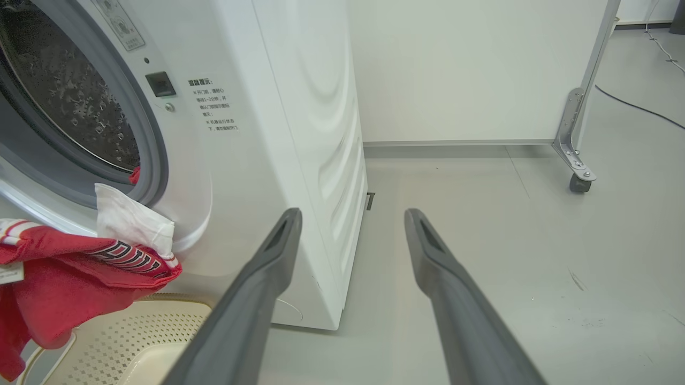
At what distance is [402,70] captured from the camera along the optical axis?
0.777 meters

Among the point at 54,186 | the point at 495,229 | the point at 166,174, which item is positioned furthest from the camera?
the point at 495,229

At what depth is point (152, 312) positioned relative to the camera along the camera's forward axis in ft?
1.641

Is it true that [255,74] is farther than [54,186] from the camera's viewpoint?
No

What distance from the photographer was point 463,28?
0.681 meters

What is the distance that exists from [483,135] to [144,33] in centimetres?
90.3

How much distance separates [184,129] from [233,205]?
0.314ft

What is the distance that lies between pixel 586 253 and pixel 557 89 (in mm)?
467

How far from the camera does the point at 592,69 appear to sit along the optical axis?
0.675 meters

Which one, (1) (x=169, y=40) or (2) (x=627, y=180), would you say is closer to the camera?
(1) (x=169, y=40)

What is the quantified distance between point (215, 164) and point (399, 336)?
45.8cm

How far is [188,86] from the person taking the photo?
0.226m

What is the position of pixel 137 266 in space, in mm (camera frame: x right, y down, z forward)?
(-263, 74, 338)

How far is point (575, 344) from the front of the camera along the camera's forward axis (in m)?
0.452

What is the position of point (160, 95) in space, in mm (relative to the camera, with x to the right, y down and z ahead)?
(-178, -113, 259)

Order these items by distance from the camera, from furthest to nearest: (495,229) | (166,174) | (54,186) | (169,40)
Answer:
(495,229) > (54,186) > (166,174) > (169,40)

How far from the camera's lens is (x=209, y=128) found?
9.84 inches

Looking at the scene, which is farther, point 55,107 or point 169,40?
point 55,107

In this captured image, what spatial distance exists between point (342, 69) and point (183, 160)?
1.203 ft

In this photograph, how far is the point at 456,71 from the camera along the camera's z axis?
752mm

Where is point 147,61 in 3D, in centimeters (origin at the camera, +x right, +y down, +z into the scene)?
(-17.7, -13.7, 23.8)

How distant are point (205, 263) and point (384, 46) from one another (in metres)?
0.729

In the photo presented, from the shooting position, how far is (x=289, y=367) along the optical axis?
50.3 centimetres
